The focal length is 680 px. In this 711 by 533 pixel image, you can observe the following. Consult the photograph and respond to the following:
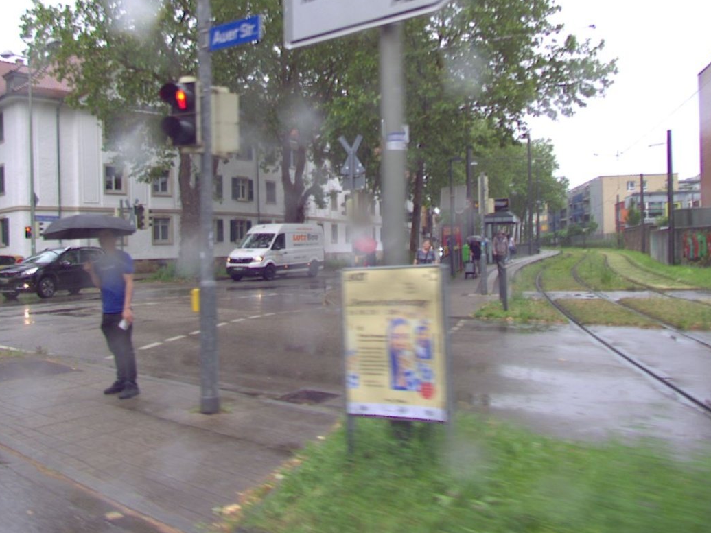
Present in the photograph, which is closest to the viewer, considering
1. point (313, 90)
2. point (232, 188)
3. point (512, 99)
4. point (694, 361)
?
point (313, 90)

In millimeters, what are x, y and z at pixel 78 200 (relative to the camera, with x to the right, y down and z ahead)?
(-16041, -3688, 38475)

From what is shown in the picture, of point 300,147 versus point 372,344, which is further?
point 372,344

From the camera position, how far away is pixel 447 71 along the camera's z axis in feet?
13.0

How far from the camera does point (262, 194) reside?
51.2m

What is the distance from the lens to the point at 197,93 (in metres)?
5.60

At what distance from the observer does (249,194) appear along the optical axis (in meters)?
49.5

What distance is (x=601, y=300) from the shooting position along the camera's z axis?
17402 mm

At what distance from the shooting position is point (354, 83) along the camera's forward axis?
4.31 m

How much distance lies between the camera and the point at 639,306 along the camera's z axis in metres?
15.3

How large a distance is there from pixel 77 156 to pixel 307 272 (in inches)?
640

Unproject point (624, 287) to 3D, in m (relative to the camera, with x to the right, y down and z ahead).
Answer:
(8.29, 0.61, 21.92)

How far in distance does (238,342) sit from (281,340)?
63 cm

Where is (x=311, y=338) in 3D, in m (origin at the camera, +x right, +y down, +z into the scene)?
(-0.68, 1.06, 10.42)

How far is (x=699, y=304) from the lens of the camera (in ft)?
48.7

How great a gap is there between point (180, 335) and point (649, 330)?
784cm

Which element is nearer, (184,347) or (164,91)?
(164,91)

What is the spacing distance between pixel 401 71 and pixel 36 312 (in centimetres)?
1342

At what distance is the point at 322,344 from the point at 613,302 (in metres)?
9.43

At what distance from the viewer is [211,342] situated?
32.8 feet

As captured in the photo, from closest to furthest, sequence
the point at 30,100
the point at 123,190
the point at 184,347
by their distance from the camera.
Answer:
the point at 184,347 < the point at 30,100 < the point at 123,190

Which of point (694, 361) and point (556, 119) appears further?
point (556, 119)

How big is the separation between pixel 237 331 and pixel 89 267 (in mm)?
4664
